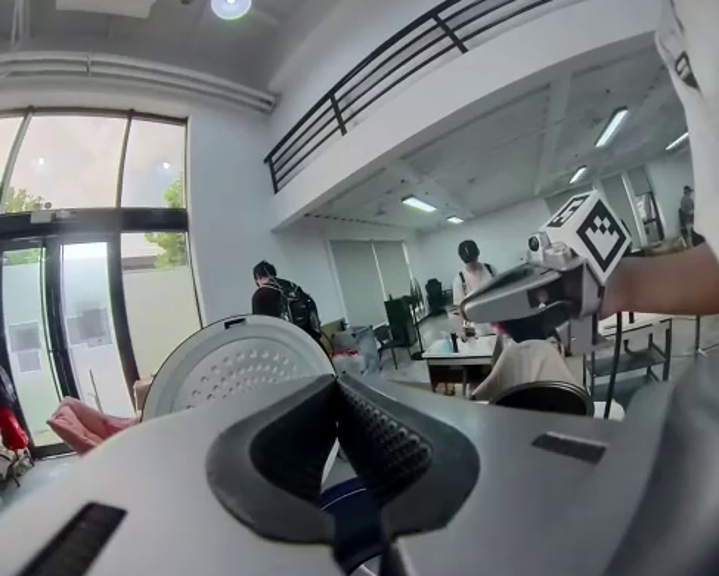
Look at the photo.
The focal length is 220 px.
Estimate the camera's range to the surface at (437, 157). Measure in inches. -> 99.8in or so.
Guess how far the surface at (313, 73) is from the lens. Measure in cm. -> Approximately 230.1cm.
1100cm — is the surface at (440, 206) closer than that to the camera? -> Yes.
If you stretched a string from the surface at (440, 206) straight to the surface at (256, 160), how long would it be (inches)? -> Around 147.8in.
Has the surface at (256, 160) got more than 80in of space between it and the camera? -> Yes.
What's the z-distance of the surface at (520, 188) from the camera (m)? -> I'd estimate 4.173m.
